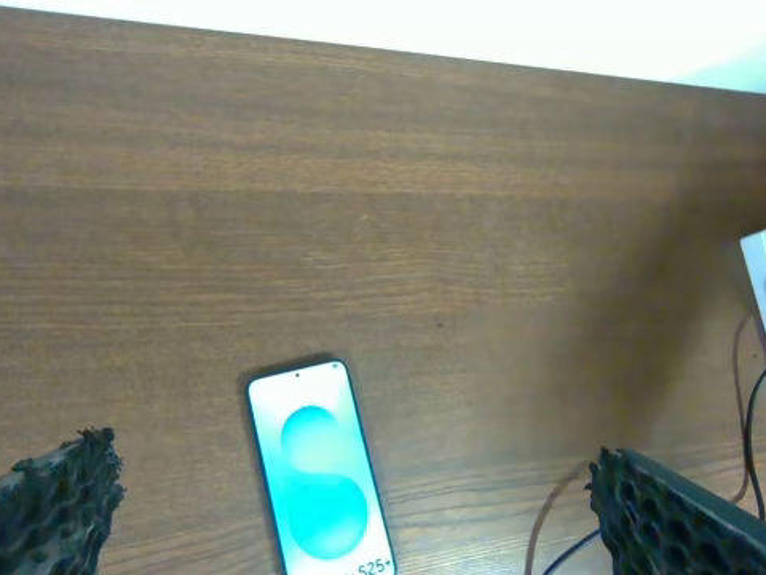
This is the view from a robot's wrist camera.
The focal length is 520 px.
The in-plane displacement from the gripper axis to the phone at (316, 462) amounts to 0.03 m left and 0.20 m down.
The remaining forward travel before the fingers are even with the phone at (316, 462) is 0.20 m.
